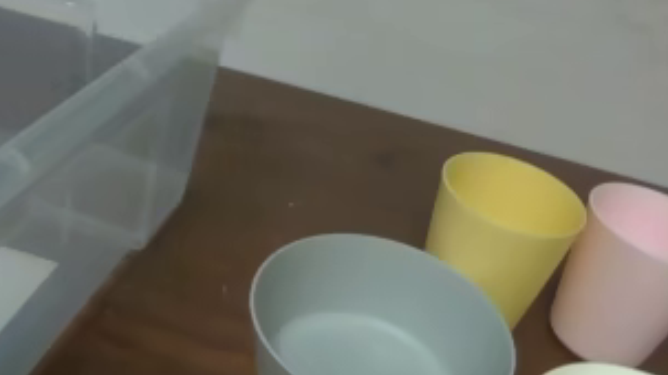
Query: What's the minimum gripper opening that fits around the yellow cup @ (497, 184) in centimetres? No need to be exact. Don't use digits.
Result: Seven centimetres.
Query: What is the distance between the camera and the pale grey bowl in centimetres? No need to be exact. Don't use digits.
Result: Thirty-six centimetres.
